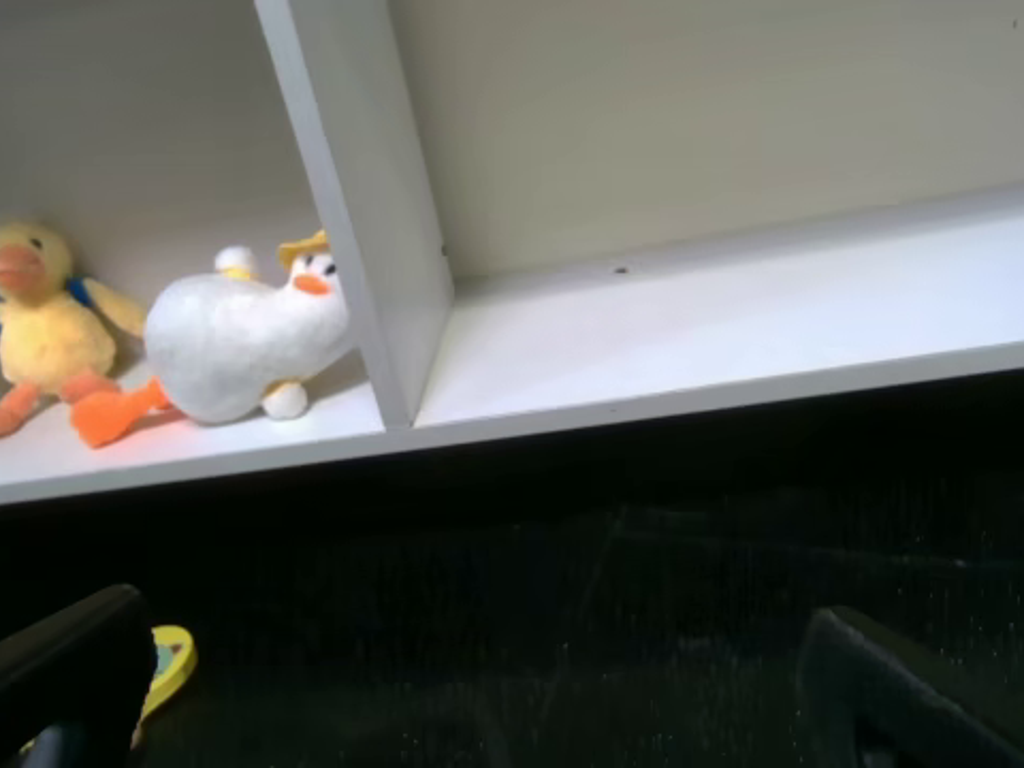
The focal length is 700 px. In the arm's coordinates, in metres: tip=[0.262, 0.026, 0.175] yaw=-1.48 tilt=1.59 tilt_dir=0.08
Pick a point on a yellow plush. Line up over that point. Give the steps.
Yellow plush: at (26, 321)
Going straight down, the gripper lands: below the image
Offset right in the image ≈ -0.296 m
Offset up in the image ≈ 0.316 m
Image right, in the arm's axes = (cos(yaw), sin(yaw)) = (cos(-1.48), sin(-1.48)) = (0.091, -0.996)
Image up, in the arm's axes = (-sin(yaw), cos(yaw)) = (0.996, 0.091)
Move = offset right × image right + offset up × image up = -0.296 × (0.091, -0.996) + 0.316 × (0.996, 0.091) = (0.288, 0.324) m
Goal = tip + move = (0.262, 0.026) + (0.288, 0.324) = (0.550, 0.350) m
Length of the move = √(0.288² + 0.324²) = 0.433 m
Lined up to begin with (within 0.02 m)? 0.433 ≥ 0.02, so no
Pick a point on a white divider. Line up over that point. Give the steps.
White divider: at (363, 214)
Going straight down, the gripper lands: below the image
Offset right in the image ≈ -0.052 m
Offset up in the image ≈ 0.220 m
Image right, in the arm's axes = (cos(yaw), sin(yaw)) = (cos(-1.48), sin(-1.48)) = (0.091, -0.996)
Image up, in the arm's axes = (-sin(yaw), cos(yaw)) = (0.996, 0.091)
Move = offset right × image right + offset up × image up = -0.052 × (0.091, -0.996) + 0.220 × (0.996, 0.091) = (0.214, 0.072) m
Goal = tip + move = (0.262, 0.026) + (0.214, 0.072) = (0.476, 0.098) m
Length of the move = √(0.214² + 0.072²) = 0.226 m
Lined up to begin with (within 0.02 m)? 0.226 ≥ 0.02, so no
